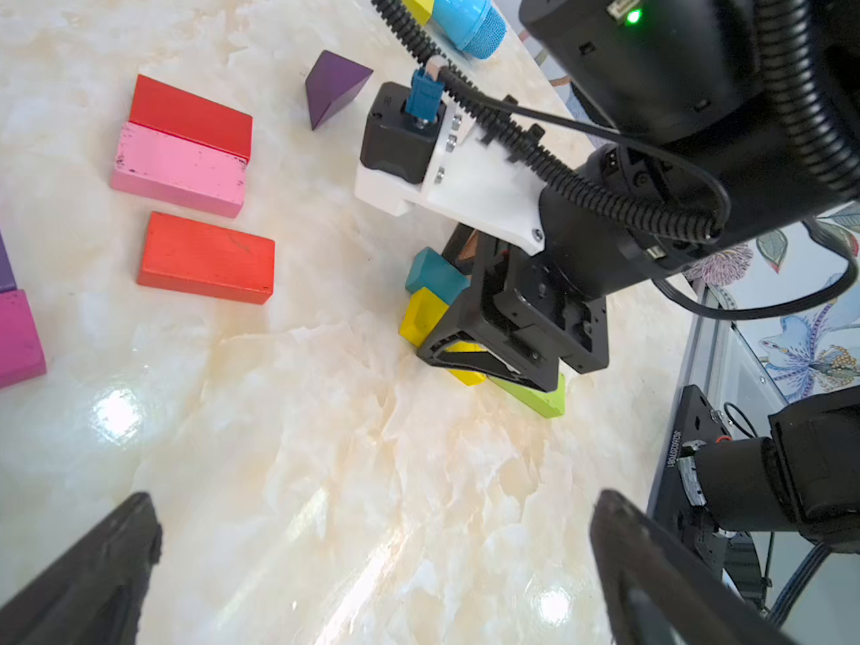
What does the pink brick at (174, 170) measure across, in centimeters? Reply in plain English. 3cm, roughly.
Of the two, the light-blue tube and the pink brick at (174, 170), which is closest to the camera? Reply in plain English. Going with the pink brick.
